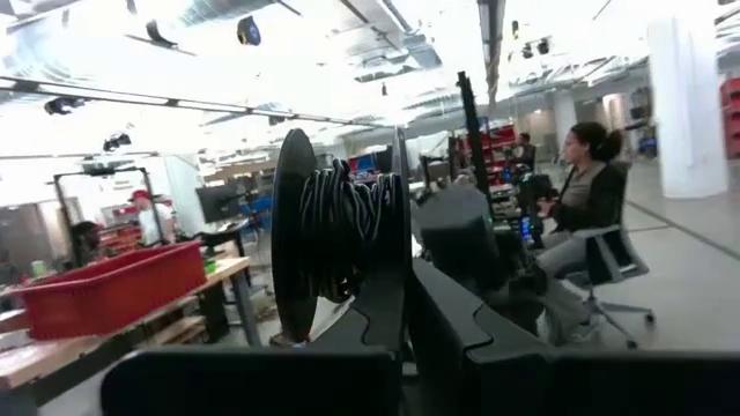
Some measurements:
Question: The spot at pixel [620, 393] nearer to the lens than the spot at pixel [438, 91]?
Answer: Yep

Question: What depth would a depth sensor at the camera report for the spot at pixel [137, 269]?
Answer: 4.6 ft

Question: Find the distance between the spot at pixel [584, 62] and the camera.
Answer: 16.7 ft

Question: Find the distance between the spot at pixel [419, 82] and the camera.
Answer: 18.2 ft

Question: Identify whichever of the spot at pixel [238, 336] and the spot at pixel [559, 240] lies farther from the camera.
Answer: The spot at pixel [238, 336]

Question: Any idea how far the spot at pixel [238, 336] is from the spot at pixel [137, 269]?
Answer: 7.3 ft

